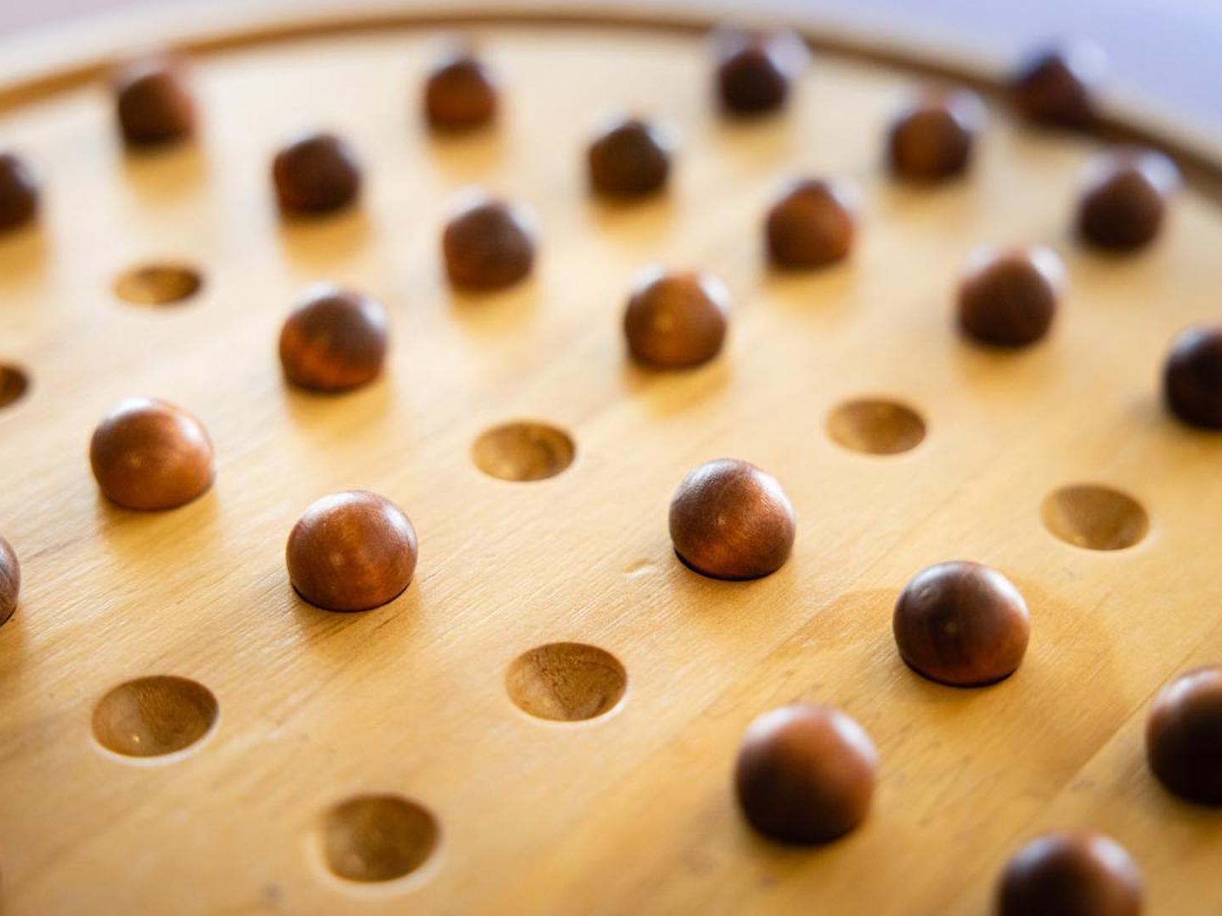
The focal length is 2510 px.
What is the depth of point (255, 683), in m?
0.350
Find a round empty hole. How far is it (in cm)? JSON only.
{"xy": [154, 717], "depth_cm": 34.9}
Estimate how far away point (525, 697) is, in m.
0.352
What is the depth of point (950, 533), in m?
0.380
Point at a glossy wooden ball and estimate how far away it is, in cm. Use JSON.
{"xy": [1217, 737], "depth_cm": 32.8}
